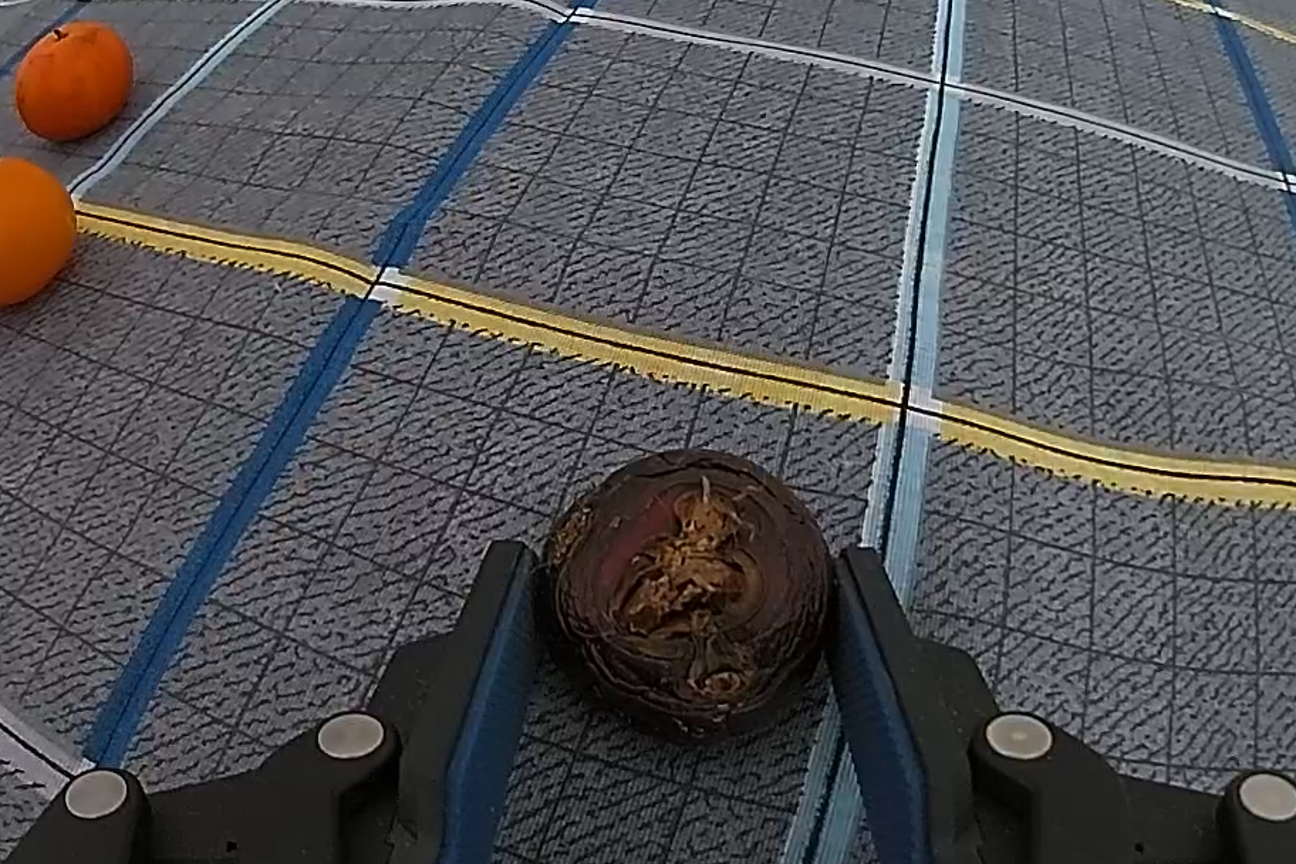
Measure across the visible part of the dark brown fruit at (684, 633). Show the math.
True size ~ 3.8 cm
Edges: (684, 451), (684, 741)
Apparent size = 741 - 451 = 290 px
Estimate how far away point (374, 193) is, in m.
0.18
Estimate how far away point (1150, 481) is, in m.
0.14
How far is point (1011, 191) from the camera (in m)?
0.19
